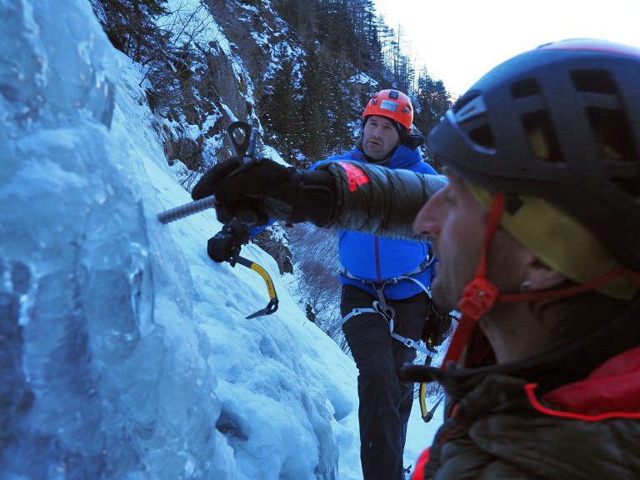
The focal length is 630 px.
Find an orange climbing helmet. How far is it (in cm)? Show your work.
Pixel: (391, 107)
Edge pixels: (369, 101), (412, 113)
Size in the image = √((412 − 369)² + (113 − 101)²) = 45 px
Real size ≈ 22.0 cm
Depth = focal length × real size / size in the image = 630 × 22.0 / 45 = 308.0 cm
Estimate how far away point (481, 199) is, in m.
1.26
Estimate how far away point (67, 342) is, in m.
1.24
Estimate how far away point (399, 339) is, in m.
2.60
